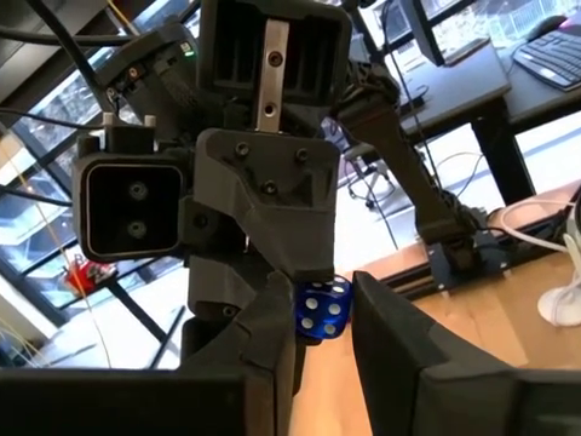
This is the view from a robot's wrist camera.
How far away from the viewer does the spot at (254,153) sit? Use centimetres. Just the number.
15.0
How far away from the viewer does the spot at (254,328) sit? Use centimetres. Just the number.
7.3
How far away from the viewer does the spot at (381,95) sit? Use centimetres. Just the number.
47.5
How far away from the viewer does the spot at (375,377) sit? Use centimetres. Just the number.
7.7
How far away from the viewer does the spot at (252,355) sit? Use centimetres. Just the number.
6.3
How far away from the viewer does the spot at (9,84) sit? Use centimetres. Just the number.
275.1
